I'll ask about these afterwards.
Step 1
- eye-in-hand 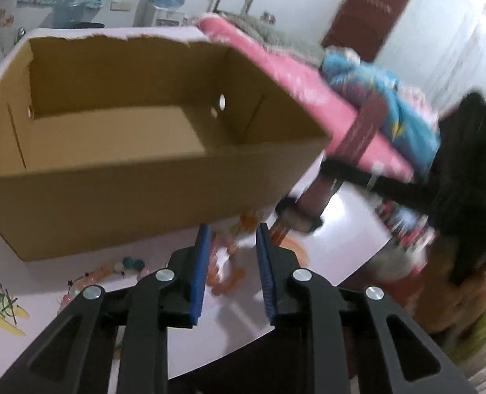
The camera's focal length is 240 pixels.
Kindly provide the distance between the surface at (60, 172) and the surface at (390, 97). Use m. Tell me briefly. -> roughly 0.753 meters
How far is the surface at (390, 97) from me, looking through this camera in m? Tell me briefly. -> 0.561 meters, roughly.
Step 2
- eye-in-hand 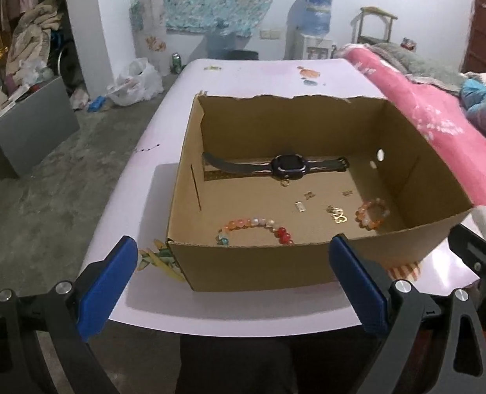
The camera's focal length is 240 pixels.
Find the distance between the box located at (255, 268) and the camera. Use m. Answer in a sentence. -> Its depth is about 0.191 meters.
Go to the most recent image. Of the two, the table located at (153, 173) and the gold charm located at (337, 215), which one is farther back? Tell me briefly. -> Looks like the table.
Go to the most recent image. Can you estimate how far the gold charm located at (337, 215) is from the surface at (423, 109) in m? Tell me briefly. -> Around 0.429 meters.
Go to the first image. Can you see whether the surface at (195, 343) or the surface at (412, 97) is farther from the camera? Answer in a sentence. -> I think the surface at (412, 97).
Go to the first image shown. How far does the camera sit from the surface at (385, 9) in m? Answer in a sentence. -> It's 1.777 meters away.
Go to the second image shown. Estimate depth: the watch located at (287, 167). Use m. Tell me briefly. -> Roughly 0.346 meters from the viewpoint.
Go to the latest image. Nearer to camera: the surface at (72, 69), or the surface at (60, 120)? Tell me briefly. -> Going with the surface at (60, 120).
